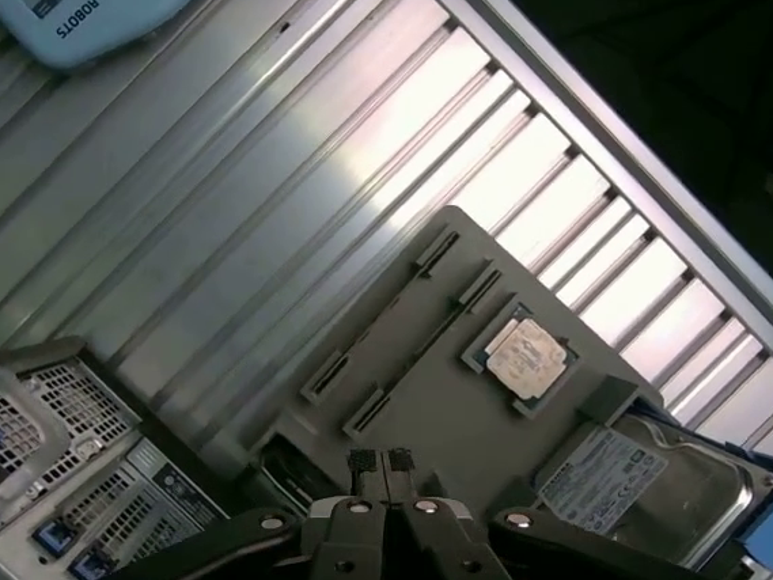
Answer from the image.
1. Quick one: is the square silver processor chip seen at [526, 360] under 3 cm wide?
no
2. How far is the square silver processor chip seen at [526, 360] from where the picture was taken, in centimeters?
It's 35 cm away.
